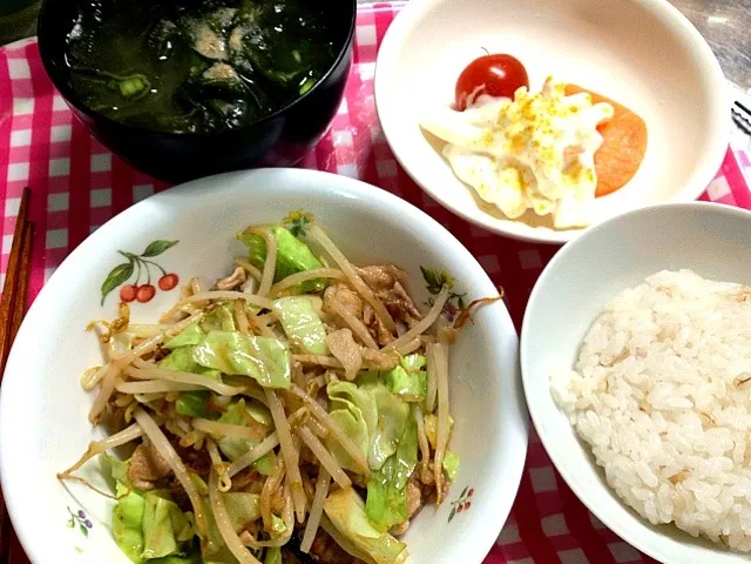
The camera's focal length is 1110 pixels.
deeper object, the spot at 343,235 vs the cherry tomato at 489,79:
cherry tomato at 489,79
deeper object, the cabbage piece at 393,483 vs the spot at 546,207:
spot at 546,207
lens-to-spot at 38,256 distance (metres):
0.42
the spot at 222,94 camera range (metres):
0.39
